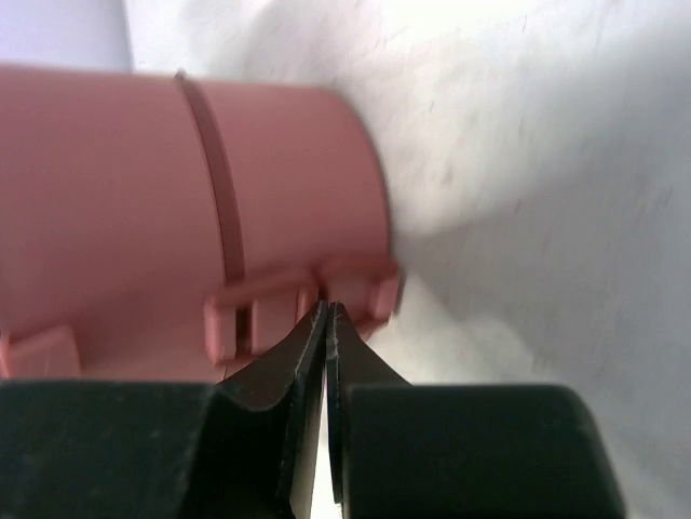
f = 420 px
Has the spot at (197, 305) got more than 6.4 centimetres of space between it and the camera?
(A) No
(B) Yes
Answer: (B)
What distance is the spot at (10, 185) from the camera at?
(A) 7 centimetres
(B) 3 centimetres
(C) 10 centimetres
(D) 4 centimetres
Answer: (C)
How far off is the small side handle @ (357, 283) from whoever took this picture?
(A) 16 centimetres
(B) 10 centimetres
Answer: (A)
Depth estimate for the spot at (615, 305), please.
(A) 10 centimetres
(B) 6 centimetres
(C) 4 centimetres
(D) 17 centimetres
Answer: (A)
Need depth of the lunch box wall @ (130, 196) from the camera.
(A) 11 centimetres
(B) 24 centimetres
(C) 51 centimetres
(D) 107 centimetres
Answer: (A)
